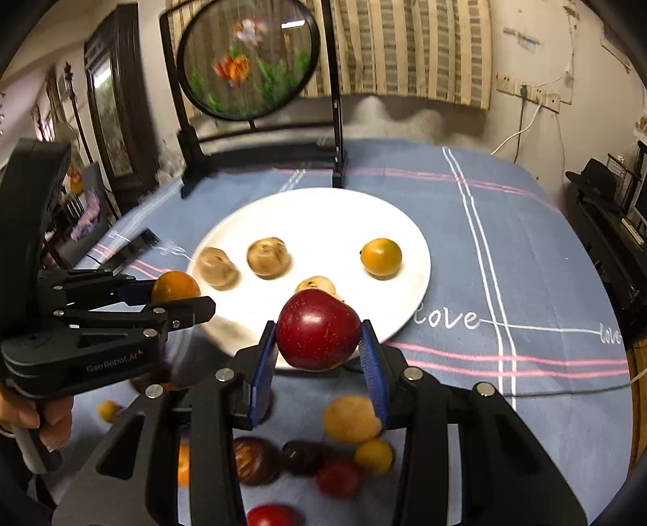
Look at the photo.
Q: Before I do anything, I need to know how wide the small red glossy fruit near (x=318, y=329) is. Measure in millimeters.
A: 36 mm
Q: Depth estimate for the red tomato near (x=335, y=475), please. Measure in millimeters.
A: 111 mm
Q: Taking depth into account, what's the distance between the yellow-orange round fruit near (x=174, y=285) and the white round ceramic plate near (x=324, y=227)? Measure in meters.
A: 0.211 m
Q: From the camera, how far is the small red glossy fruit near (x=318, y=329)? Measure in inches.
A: 3.8 in
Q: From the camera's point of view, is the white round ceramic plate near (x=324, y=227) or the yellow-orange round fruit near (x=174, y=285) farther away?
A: the white round ceramic plate
